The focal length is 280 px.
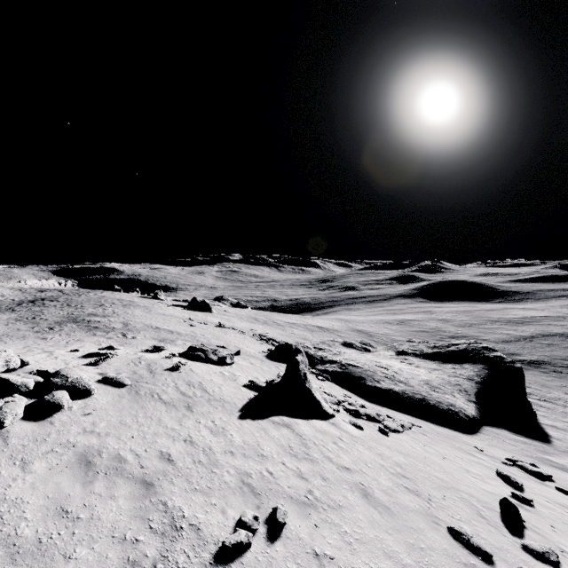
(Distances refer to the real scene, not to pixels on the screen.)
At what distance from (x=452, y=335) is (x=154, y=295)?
219 feet

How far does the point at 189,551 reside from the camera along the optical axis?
5988 millimetres

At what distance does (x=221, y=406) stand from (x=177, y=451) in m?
3.60

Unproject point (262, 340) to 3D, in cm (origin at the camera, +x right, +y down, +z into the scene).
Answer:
(-308, 798, 4022)

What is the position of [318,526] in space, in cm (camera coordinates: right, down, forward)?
(90, 641, 750)

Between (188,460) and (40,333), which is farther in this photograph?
(40,333)

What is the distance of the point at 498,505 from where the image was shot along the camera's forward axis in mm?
10953

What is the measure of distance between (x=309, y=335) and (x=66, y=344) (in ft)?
125

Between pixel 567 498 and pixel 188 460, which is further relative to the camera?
pixel 567 498

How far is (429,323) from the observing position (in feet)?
247

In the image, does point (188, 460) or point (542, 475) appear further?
point (542, 475)

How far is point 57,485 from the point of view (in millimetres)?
6578

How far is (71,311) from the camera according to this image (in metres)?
37.5

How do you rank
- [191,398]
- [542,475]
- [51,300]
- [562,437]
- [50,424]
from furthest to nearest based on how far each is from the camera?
[51,300]
[562,437]
[542,475]
[191,398]
[50,424]

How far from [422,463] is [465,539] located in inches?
184

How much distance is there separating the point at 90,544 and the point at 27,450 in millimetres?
3392

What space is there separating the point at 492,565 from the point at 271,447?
6894mm

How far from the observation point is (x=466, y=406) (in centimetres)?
2345

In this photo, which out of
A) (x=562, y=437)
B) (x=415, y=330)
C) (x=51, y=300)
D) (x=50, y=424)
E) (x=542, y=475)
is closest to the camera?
(x=50, y=424)

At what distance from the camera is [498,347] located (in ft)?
169

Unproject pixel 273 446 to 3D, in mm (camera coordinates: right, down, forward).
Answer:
(-377, 6021, 10500)

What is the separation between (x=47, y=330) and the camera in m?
26.0

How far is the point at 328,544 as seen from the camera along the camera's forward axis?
7.07 m
